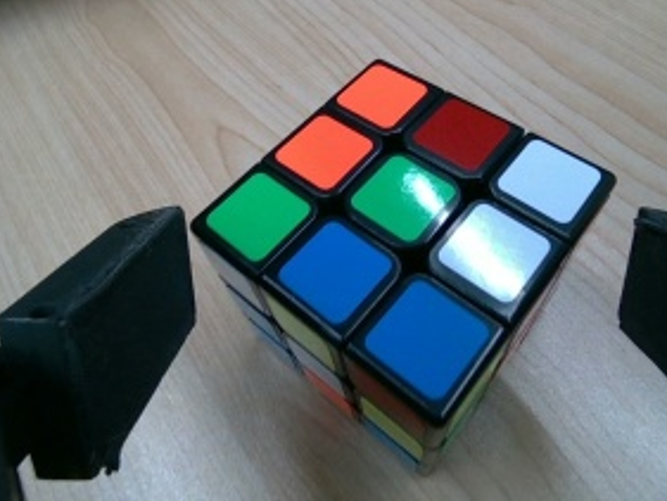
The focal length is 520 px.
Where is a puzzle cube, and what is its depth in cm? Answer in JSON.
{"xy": [402, 252], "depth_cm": 8.1}
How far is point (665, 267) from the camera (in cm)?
8.3
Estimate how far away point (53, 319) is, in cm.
6.0
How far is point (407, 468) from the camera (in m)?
0.119
